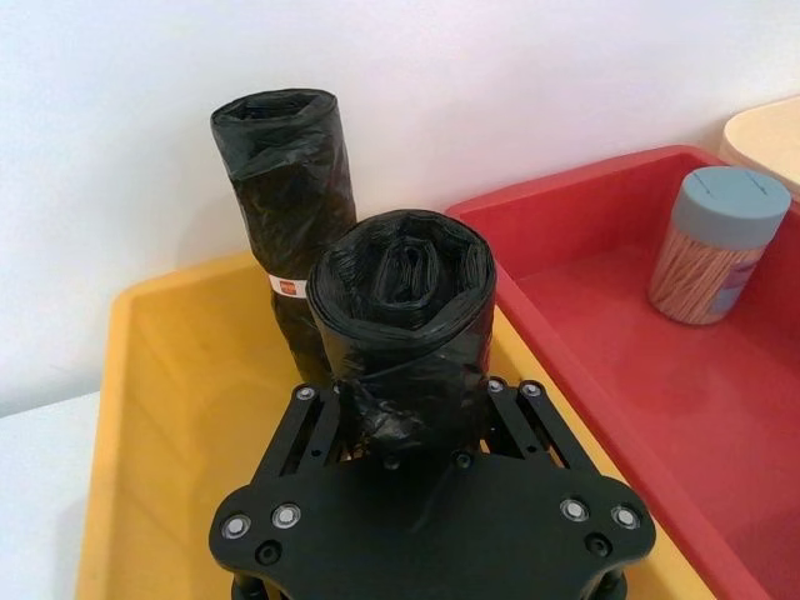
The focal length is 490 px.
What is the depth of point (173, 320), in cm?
27.6
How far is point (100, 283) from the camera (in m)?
0.273
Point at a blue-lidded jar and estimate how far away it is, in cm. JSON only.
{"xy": [714, 243], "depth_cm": 25.6}
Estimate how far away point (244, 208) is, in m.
0.193
